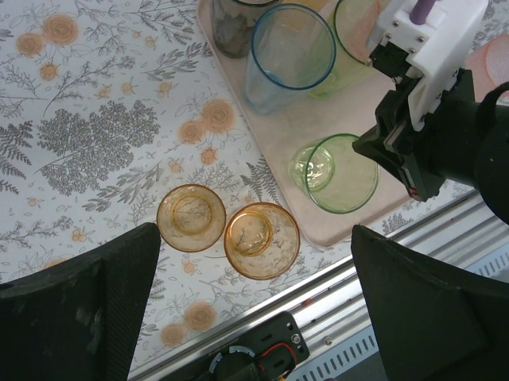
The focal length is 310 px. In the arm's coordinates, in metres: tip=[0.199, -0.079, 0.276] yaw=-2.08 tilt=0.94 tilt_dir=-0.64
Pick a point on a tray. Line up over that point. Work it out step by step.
Tray: pixel (310, 119)
Going straight down, the gripper lands at: (224, 218)
Error right in the image ~ 0.125 m
Error up in the image ~ 0.136 m
Image right, in the arm's axes = (cos(yaw), sin(yaw)) = (cos(-2.08), sin(-2.08)) = (-0.487, -0.873)
Image up, in the arm's axes = (-sin(yaw), cos(yaw)) = (0.873, -0.487)
Move = error right * image right + error up * image up = 0.125 * (-0.487, -0.873) + 0.136 * (0.873, -0.487) = (0.058, -0.175) m
Target = tip + move = (0.199, -0.079) + (0.058, -0.175) = (0.257, -0.254) m
Distance to move = sqrt(0.058**2 + (-0.175)**2) = 0.184 m
Lined up before moving (within 0.02 m)? 0.184 >= 0.02, so no
